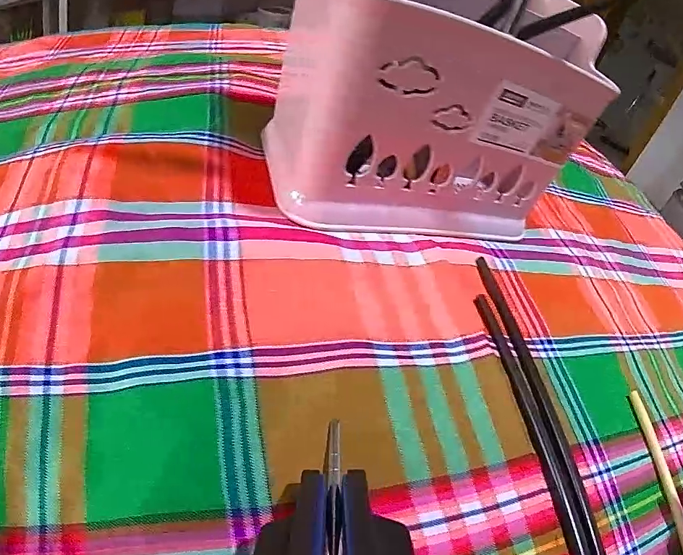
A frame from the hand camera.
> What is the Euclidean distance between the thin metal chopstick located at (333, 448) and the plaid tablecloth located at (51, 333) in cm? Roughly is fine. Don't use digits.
Ten centimetres.
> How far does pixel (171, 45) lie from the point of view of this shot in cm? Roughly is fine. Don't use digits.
Thirty-seven centimetres.
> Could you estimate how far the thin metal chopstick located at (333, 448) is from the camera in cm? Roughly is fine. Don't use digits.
Twelve centimetres.
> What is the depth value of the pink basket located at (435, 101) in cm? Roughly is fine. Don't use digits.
Seventeen centimetres.
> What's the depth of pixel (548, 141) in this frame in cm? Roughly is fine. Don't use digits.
Twenty centimetres.
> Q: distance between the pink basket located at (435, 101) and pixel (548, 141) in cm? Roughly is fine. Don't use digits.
Seven centimetres.
